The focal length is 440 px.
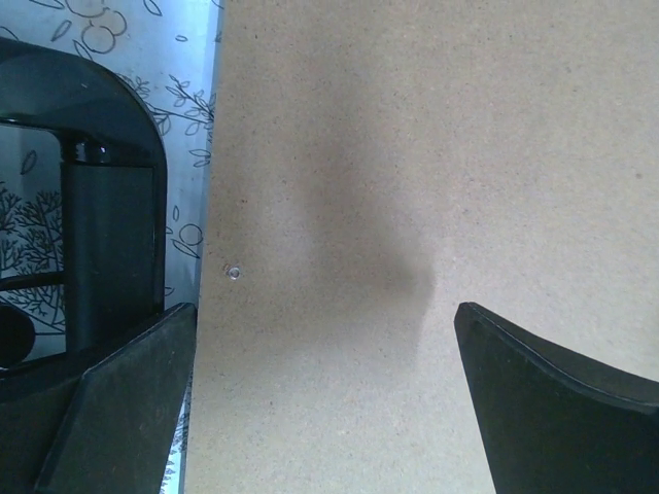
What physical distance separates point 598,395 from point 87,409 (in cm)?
8.9

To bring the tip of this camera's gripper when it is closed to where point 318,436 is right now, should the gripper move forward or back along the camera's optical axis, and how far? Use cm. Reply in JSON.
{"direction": "forward", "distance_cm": 3.0}

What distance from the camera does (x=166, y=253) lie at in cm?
14.5

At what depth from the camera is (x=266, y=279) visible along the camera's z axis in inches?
6.19

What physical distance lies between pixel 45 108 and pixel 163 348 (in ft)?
0.210

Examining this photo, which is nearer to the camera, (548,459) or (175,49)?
(548,459)

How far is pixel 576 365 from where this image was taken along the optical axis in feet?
0.288

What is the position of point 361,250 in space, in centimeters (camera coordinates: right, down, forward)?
(1.2, 0.1, 16.7)

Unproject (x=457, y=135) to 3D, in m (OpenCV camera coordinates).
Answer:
(0.049, -0.043, 0.169)

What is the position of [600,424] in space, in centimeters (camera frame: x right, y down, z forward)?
(4.3, 2.8, 6.9)

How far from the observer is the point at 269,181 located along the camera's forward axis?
0.150 metres

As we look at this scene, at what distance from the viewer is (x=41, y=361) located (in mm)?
123

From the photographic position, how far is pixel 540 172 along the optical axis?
0.607 ft

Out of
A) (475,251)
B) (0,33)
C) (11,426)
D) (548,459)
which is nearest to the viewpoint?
(11,426)

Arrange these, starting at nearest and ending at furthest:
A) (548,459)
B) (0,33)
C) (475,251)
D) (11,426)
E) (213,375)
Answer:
1. (11,426)
2. (548,459)
3. (0,33)
4. (213,375)
5. (475,251)

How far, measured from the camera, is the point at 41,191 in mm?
129

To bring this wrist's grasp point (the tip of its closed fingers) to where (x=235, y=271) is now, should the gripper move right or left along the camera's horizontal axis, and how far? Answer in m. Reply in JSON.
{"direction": "left", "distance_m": 0.032}

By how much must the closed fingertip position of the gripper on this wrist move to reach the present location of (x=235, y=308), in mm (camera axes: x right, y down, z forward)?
(-33, 1, 7)

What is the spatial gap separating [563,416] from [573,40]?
0.159 m

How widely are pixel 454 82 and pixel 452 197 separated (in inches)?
1.68

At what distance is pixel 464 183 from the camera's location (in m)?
0.174

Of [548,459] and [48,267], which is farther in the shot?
[48,267]

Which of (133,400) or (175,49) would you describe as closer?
(133,400)

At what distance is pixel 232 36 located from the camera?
137mm

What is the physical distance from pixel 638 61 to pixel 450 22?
0.096 metres

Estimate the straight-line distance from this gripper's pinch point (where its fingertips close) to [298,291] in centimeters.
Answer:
1.8

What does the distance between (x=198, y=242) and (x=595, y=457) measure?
122 mm
